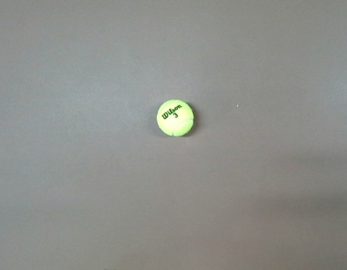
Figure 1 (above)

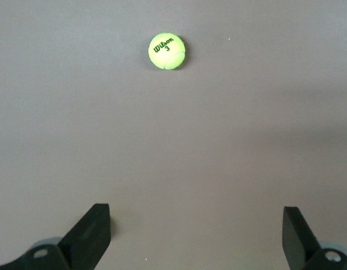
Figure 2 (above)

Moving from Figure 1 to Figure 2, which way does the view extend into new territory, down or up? down
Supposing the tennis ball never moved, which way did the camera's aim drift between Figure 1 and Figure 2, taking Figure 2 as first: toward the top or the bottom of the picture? the top
